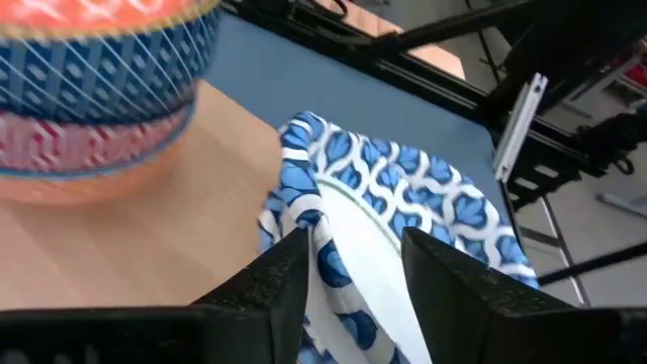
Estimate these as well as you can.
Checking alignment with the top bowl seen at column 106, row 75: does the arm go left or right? left
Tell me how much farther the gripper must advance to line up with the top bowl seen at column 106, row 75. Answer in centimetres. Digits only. 1.6
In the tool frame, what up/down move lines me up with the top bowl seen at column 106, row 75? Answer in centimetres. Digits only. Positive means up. 5.3
